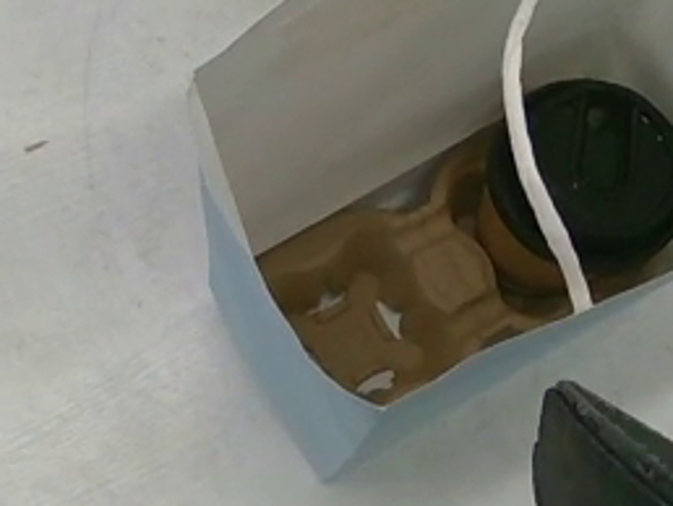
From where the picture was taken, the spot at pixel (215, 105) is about 30.4 cm away.
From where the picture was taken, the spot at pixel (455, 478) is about 51.8 cm away.
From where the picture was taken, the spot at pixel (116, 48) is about 56.0 cm away.
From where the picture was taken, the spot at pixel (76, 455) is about 50.2 cm away.
